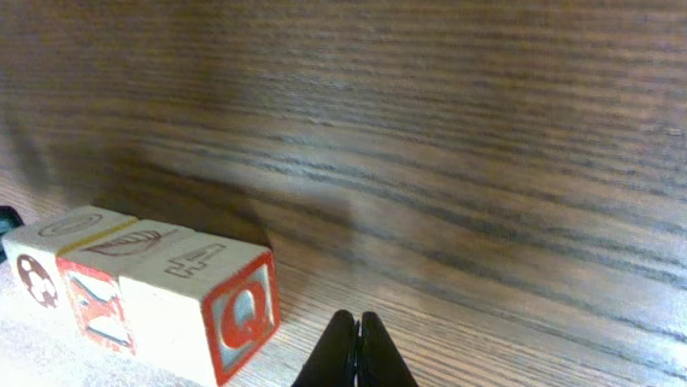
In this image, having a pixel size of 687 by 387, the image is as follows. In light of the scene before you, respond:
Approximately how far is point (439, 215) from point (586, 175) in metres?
0.031

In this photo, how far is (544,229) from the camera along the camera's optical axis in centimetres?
8.2

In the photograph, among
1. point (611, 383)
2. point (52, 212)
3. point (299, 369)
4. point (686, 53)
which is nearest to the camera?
point (686, 53)

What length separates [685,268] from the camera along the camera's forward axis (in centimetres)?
7.2

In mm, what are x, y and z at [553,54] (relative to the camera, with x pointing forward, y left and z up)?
(71, -39, 26)

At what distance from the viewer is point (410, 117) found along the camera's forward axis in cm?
8.7

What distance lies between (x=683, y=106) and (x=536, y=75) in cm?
2.4

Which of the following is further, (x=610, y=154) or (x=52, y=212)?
(x=52, y=212)

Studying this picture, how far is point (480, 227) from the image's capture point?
0.289 ft

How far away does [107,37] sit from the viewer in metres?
0.124

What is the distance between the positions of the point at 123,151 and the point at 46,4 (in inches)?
2.14

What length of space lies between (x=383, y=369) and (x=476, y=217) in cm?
4.1

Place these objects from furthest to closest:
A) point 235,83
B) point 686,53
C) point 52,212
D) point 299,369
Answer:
point 52,212
point 299,369
point 235,83
point 686,53

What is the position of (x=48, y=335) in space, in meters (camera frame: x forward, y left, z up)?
(0.224, 0.166, -0.080)

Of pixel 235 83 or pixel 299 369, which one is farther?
pixel 299 369

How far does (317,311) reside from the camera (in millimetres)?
121

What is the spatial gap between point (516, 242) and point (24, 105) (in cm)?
18.8

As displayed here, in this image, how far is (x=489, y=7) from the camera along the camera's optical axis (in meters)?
0.073

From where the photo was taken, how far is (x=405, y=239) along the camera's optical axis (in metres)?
0.098

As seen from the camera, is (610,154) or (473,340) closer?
(610,154)

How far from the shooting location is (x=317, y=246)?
112mm

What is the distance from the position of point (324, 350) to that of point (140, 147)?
0.101 m

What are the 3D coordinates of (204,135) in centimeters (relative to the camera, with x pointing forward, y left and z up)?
(11.9, 4.2, 1.7)
